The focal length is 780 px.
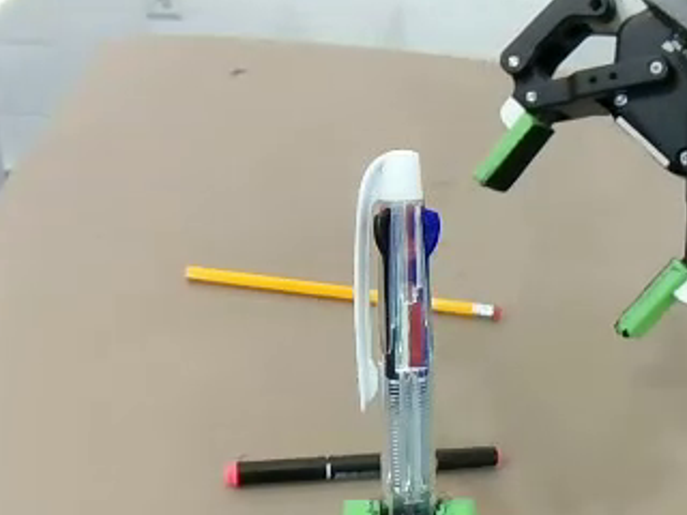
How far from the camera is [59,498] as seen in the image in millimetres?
333

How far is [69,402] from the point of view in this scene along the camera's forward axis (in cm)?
37.4

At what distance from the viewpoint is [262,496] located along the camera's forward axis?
34.3 cm

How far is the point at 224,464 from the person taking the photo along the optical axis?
1.163ft

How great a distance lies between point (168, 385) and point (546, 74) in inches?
9.31

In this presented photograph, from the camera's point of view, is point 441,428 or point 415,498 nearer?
point 415,498

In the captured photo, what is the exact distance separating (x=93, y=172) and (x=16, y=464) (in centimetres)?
23.6

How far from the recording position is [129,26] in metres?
1.582

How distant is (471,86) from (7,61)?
136.6cm

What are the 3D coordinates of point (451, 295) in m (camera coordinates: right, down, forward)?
(0.063, 0.022, 0.451)

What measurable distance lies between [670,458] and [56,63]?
5.285ft

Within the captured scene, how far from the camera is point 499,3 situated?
4.890 ft

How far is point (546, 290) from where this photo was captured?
0.459m

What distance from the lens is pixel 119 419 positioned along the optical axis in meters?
0.369

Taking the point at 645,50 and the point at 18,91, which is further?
the point at 18,91

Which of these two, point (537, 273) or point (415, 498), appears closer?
point (415, 498)

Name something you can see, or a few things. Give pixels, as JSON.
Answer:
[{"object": "pen", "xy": [398, 318]}]

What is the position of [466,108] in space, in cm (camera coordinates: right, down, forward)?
(9.8, -12.2, 61.7)
